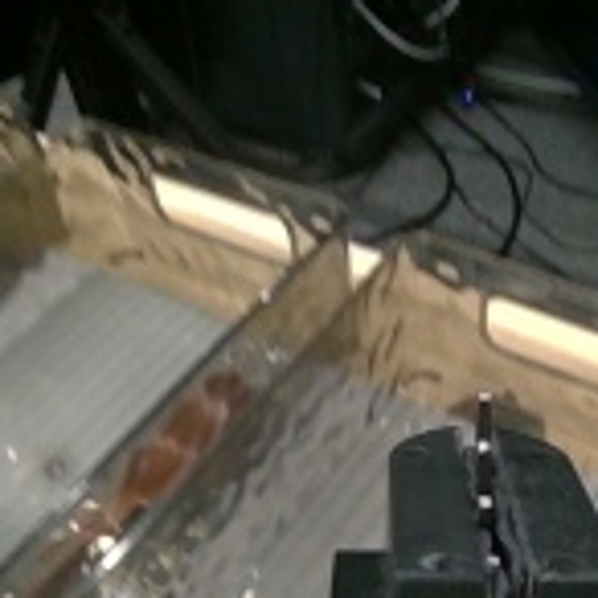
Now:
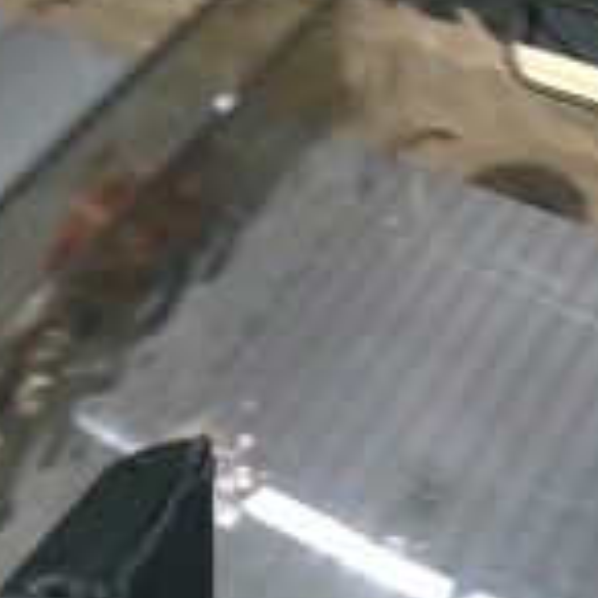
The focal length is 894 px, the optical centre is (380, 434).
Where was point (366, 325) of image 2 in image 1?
[371, 527]
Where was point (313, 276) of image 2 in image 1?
[330, 487]
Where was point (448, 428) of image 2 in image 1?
out of view
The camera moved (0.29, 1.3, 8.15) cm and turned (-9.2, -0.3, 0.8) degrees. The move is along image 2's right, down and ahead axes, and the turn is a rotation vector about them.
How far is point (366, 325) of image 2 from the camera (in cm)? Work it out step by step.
Same point in image 1: (371, 527)
Lens distortion: small
With the camera's turn undone = (371, 527) rotated by (9.2, 0.3, -0.8) degrees = (376, 383)
Disparity in y = 383 - 325 = 58 px
Pixels from centre = 383 - 434 = -51 px
Depth = (focal length * move down - pixels from centre * move ahead) / disparity = (894 * 1.3 - (-51) * 8.15) / 58 = (1162.2 - (-415.65)) / 58 = 1577.85 / 58 = 27.2 cm
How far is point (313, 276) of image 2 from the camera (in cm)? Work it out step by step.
Same point in image 1: (330, 487)
Lens distortion: small
With the camera's turn undone = (330, 487) rotated by (9.2, 0.3, -0.8) degrees = (334, 344)
Disparity in y = 344 - 276 = 68 px
Pixels from centre = 344 - 434 = -90 px
Depth = (focal length * move down - pixels from centre * move ahead) / disparity = (894 * 1.3 - (-90) * 8.15) / 68 = (1162.2 - (-733.5)) / 68 = 1895.7 / 68 = 27.9 cm
